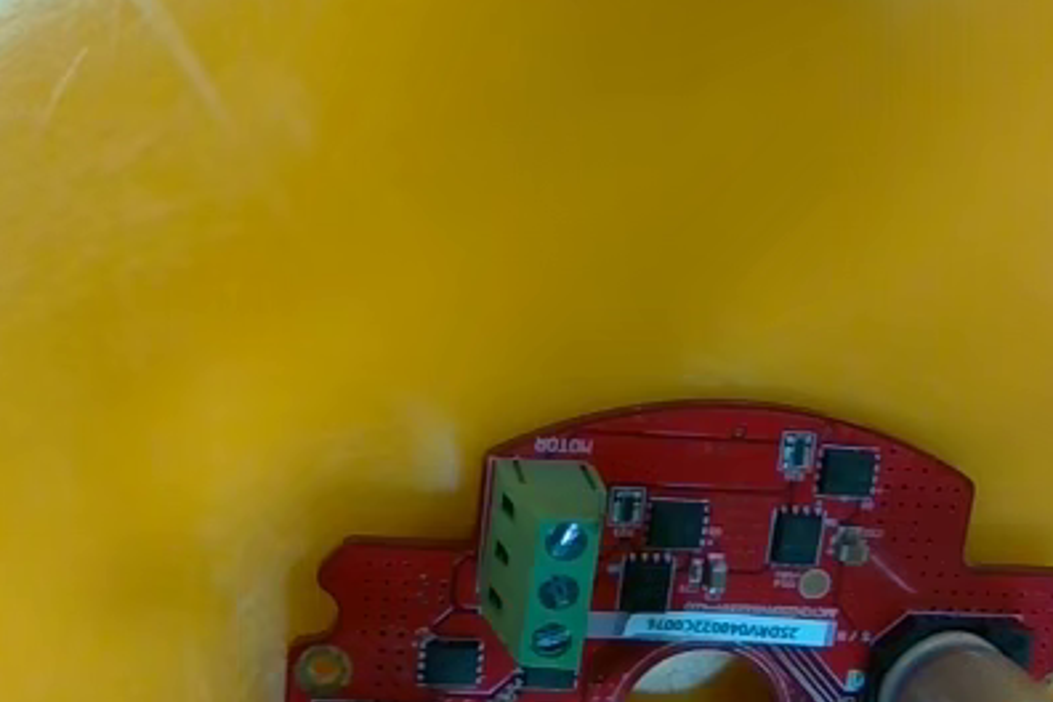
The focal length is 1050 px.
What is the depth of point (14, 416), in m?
0.107
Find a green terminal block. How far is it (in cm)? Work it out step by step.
Position in the image: (541, 546)
Edges: (524, 666), (553, 460)
Span in pixels = sqrt((553 - 524)**2 + (666 - 460)**2) = 208 px
Actual span ~ 2.0 cm
Depth = focal length * actual span / span in pixels = 1050 * 2.0 / 208 = 10.1 cm
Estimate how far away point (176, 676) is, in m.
0.119
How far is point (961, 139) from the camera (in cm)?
10.2
